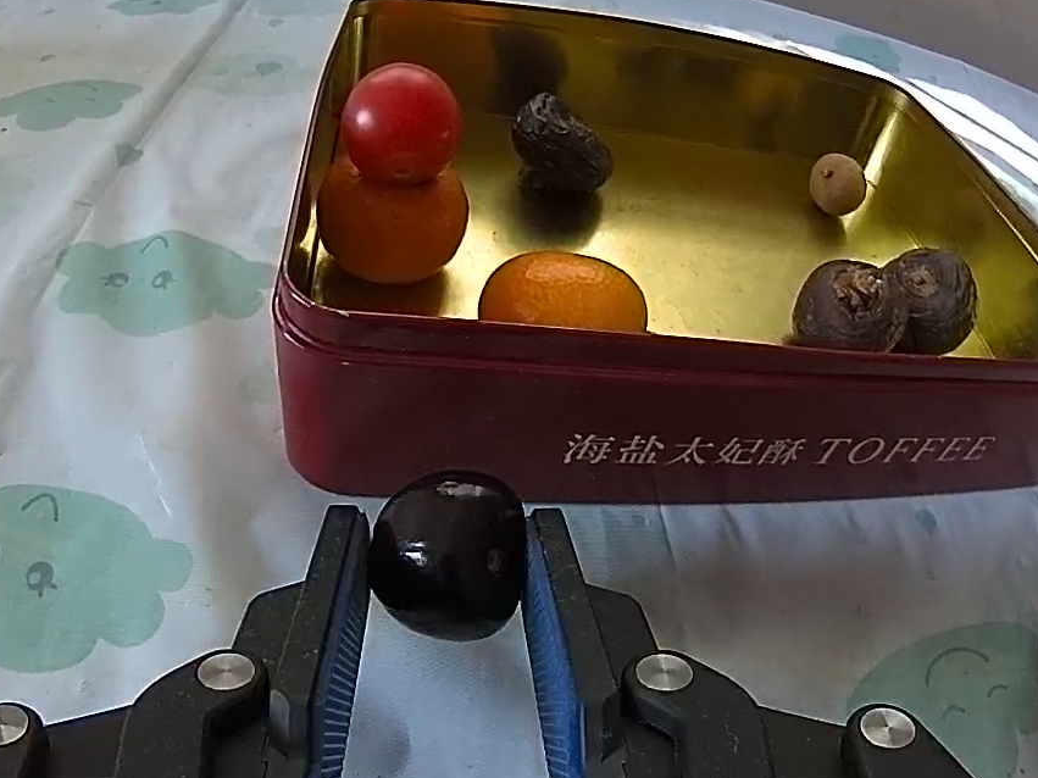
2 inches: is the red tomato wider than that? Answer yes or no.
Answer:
No.
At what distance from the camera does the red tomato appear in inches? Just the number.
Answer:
6.9
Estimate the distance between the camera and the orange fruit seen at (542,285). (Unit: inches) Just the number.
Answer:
6.7
